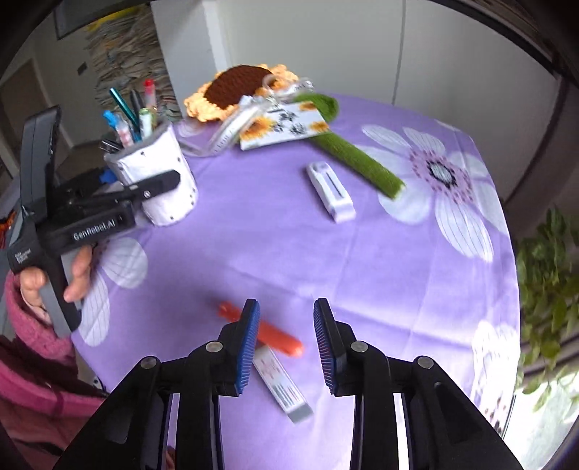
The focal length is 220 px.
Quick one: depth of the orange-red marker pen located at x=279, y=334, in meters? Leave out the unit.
0.137
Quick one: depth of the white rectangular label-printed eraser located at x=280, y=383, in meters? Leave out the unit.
0.123
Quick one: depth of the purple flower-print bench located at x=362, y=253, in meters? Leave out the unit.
0.181
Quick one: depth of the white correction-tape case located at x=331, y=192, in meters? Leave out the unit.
0.203
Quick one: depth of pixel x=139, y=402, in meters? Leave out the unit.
0.045
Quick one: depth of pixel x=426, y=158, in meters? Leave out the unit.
0.250
